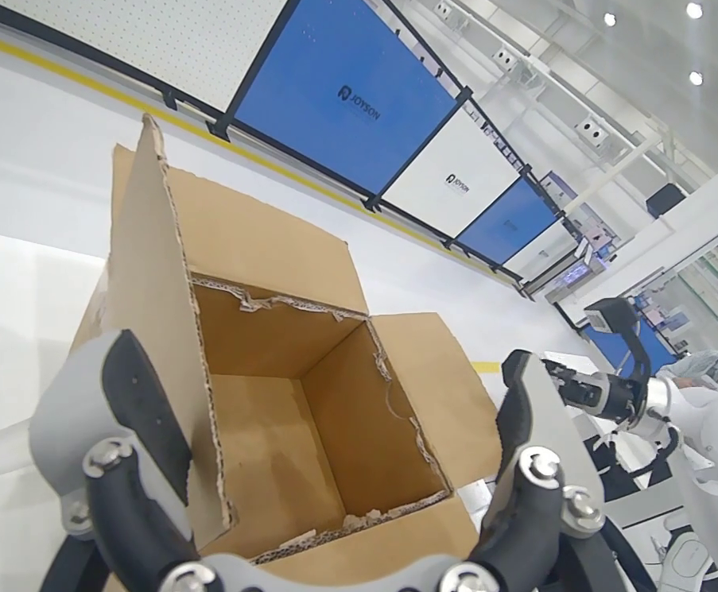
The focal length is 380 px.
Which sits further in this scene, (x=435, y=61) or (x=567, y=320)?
(x=567, y=320)

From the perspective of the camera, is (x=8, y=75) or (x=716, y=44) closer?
(x=8, y=75)

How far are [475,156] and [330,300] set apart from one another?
346.3cm

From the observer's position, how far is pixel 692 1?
618.9cm

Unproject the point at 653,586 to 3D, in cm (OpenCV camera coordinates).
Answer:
(131.5, 127.7, 152.5)

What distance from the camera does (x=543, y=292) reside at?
21.128 feet

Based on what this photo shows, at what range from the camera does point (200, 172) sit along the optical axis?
6.496 ft

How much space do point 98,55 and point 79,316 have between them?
83.31 inches

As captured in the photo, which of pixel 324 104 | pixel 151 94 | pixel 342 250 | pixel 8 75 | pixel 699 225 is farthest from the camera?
pixel 699 225

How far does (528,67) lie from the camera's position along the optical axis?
23.665 ft

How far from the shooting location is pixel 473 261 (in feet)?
15.95

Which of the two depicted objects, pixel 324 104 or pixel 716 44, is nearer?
pixel 324 104

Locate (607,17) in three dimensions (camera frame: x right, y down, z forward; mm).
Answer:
(4581, -5182, 7415)

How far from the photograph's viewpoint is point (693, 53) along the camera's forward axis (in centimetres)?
665.2

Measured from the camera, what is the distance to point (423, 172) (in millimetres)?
3431

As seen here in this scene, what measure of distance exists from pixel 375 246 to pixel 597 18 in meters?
7.88

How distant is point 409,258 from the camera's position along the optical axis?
336.1 centimetres

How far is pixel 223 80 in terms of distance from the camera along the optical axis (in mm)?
2207

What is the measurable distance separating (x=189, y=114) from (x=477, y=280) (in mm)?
3351

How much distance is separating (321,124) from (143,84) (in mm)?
1109

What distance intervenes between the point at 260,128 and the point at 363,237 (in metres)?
1.04

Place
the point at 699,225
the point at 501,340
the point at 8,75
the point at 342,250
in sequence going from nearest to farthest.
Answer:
the point at 342,250
the point at 8,75
the point at 501,340
the point at 699,225

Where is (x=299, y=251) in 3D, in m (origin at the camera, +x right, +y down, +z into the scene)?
(-0.072, -0.054, 0.470)
